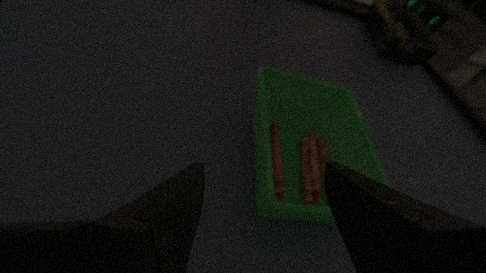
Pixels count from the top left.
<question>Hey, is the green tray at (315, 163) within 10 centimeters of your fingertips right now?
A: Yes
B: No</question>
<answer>B</answer>
